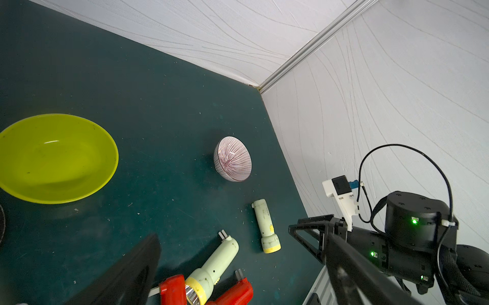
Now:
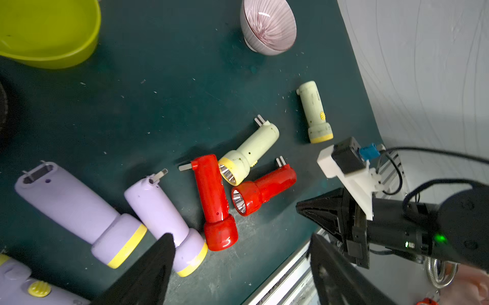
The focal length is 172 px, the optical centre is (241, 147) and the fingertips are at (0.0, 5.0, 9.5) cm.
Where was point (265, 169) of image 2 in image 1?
[226, 284]
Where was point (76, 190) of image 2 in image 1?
out of view
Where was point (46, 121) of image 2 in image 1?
[26, 250]
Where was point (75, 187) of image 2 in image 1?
out of view
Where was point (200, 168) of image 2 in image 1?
[168, 292]
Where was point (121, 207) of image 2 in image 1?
out of view
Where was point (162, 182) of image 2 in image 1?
out of view
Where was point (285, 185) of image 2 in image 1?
[243, 301]
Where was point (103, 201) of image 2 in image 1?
out of view
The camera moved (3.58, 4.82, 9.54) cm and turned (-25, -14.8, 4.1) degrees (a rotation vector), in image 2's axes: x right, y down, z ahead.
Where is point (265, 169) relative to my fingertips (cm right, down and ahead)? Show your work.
In image 1: (226, 284)
Lens distortion: small, but non-square pixels can throw off triangulation
Depth by eye: about 32.0 cm
Right of the camera: about 4.5 cm
Down from the camera: about 3.9 cm
From the fingertips = (right, down, depth) - fingertips = (4.5, 3.9, 32.0) - (0.0, 5.0, 9.5) = (4.5, -1.1, 22.5) cm
Between the fingers? no
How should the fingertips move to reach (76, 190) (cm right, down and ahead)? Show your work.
In image 1: out of view, so can't triangulate
Depth by eye: about 17.5 cm
Right of the camera: about -16.9 cm
Down from the camera: about 4.2 cm
From the fingertips = (right, down, depth) - fingertips = (-16.9, 4.2, 17.5) - (0.0, 5.0, 9.5) = (-16.9, -0.8, 8.0) cm
Between the fingers? no
